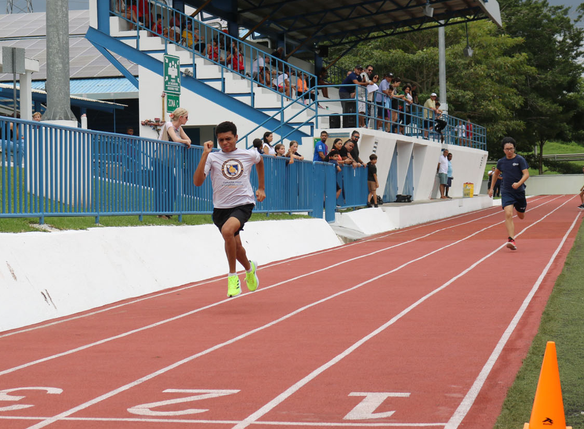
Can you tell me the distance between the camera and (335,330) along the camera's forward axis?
343 inches

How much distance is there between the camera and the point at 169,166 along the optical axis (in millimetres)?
14618

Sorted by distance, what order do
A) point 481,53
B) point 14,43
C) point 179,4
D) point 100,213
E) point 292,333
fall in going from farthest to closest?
point 481,53 → point 14,43 → point 179,4 → point 100,213 → point 292,333

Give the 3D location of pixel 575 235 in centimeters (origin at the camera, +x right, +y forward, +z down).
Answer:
(692, 2089, 52)

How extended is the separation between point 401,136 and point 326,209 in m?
9.41

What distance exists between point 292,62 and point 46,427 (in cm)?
3241

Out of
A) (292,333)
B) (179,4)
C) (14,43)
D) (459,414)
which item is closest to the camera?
(459,414)

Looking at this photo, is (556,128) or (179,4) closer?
(179,4)

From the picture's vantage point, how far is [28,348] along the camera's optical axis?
801 centimetres

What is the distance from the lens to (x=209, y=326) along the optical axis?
9.06 metres

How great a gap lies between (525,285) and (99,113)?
31544mm

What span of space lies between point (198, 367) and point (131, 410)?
4.66ft

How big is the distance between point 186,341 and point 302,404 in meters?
2.72

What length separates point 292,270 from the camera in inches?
587

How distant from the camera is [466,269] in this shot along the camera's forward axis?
1423cm

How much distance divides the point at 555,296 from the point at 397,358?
4.10 meters

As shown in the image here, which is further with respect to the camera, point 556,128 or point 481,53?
point 556,128

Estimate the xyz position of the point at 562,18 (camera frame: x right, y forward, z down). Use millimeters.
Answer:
(22650, 71785, -16448)

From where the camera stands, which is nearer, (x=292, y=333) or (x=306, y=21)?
(x=292, y=333)

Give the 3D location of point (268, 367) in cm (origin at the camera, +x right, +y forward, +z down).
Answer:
(-19, 696, 125)

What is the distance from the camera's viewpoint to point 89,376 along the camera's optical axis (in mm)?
6672

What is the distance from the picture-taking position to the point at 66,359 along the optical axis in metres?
7.44

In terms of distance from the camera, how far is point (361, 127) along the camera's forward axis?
2626 cm
